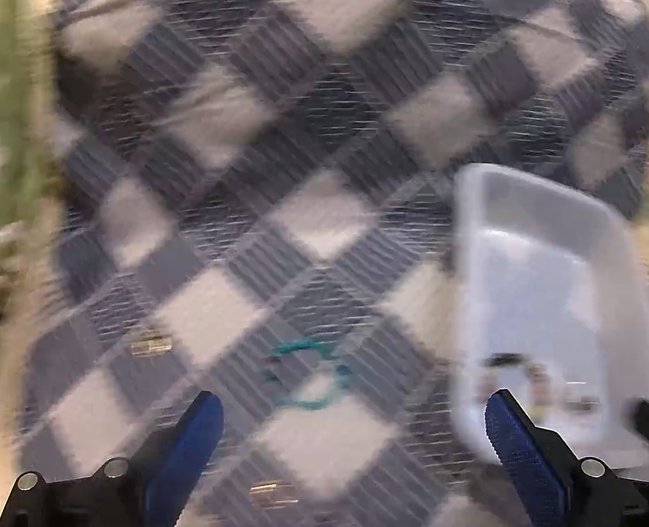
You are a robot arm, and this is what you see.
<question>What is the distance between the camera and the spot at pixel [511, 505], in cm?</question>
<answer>I'd say 19.6 cm.</answer>
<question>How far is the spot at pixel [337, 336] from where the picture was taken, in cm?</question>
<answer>The spot at pixel [337, 336] sits about 28.8 cm away.</answer>
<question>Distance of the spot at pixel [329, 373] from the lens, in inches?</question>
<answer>Somewhere near 10.6 in.</answer>
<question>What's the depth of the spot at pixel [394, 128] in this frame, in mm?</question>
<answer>Depth: 304 mm.</answer>
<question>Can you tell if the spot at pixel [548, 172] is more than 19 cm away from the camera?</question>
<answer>Yes.</answer>
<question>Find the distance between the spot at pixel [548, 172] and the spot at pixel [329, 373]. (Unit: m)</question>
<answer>About 0.309 m apart.</answer>
